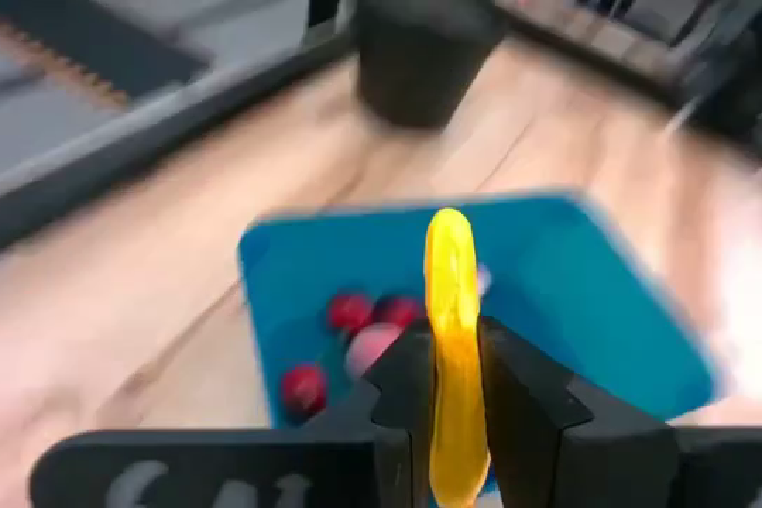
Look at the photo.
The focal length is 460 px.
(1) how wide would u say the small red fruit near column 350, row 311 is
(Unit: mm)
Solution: 23mm
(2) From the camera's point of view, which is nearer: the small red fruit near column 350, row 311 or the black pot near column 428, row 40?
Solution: The small red fruit
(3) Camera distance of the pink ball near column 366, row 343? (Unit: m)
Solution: 0.205m
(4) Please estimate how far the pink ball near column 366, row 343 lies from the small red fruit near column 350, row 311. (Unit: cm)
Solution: 2.9cm
